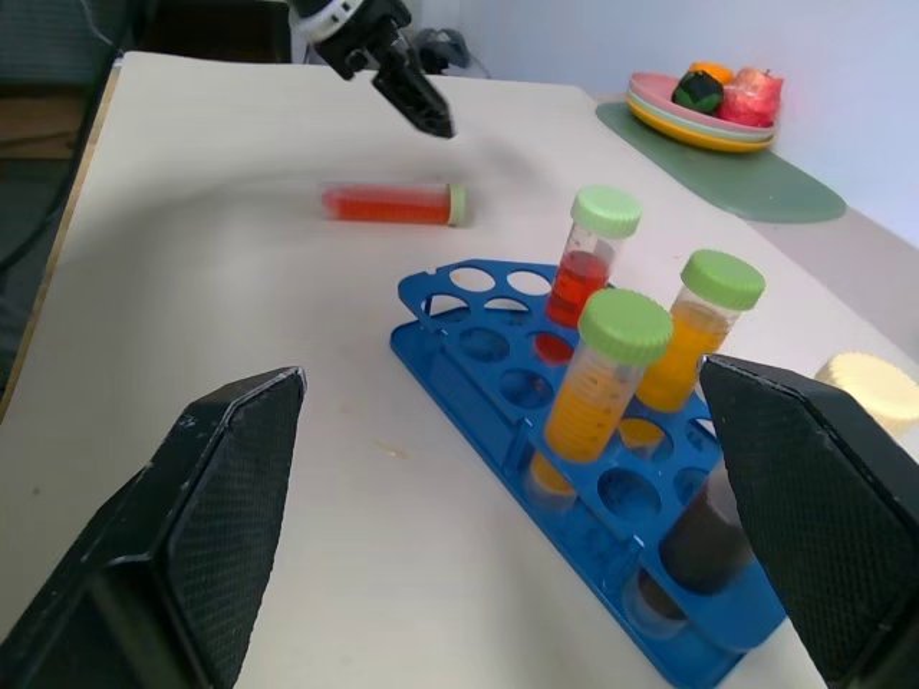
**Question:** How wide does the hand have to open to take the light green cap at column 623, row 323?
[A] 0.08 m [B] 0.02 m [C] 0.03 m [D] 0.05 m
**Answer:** [C] 0.03 m

